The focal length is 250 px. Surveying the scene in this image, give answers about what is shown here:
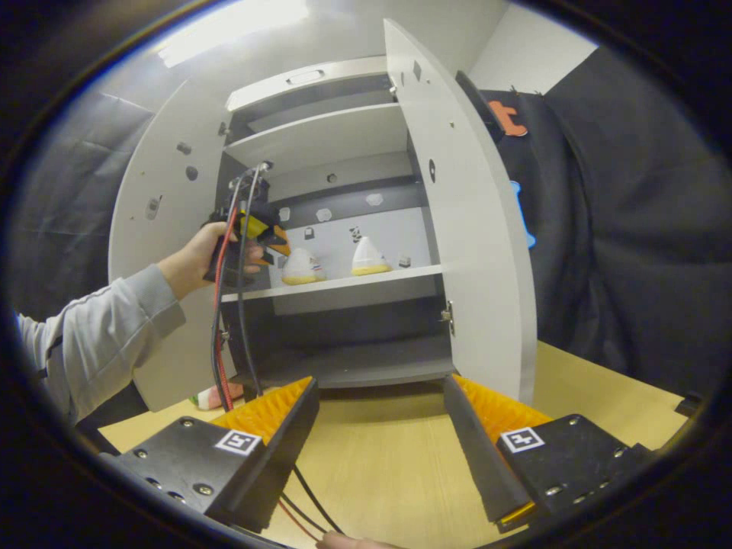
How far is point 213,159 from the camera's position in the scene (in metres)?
0.45

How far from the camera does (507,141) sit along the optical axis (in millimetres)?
764

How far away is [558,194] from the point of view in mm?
706

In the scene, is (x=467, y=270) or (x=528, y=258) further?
(x=467, y=270)

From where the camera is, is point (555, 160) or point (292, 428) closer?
point (292, 428)

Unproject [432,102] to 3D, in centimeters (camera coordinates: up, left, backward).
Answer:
(23.8, -7.6, -21.7)

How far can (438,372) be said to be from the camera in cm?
36.2

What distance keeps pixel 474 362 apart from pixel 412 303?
0.42 meters

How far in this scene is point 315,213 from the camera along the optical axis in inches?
28.96

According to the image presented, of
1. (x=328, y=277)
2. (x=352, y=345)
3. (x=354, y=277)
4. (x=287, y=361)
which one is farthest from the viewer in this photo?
(x=328, y=277)

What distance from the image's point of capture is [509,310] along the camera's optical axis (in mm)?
160

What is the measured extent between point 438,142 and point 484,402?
30.8 cm

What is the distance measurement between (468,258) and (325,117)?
0.51m

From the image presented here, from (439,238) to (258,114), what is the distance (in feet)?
2.27

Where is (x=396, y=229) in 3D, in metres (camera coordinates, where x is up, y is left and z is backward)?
(0.150, -0.088, -0.703)

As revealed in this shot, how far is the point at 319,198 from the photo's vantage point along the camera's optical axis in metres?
0.73

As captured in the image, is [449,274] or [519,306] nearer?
[519,306]

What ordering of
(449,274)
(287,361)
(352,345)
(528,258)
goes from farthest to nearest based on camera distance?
(352,345), (287,361), (449,274), (528,258)

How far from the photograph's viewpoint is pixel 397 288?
2.235ft

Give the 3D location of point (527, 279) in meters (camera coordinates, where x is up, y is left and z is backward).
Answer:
(-0.003, -0.112, -0.143)

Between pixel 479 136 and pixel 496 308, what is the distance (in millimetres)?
165

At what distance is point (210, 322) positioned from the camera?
0.41 meters

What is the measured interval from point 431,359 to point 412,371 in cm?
5.9
